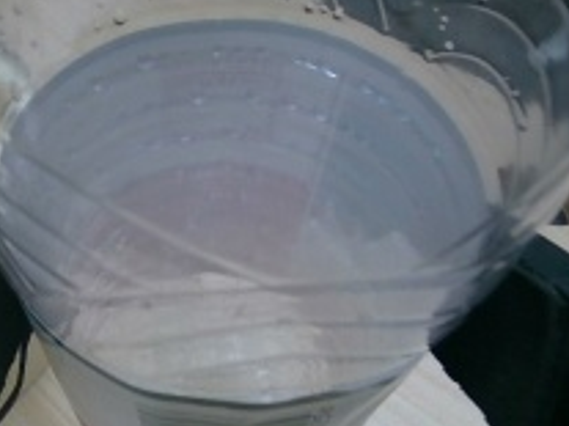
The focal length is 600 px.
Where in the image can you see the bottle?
(262, 158)

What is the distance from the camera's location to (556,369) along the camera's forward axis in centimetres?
7.9

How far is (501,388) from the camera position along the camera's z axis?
0.087m

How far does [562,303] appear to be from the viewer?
7.7cm

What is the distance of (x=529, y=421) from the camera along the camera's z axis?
8.3 centimetres

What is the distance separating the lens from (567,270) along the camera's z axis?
3.26 inches

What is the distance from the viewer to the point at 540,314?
80mm
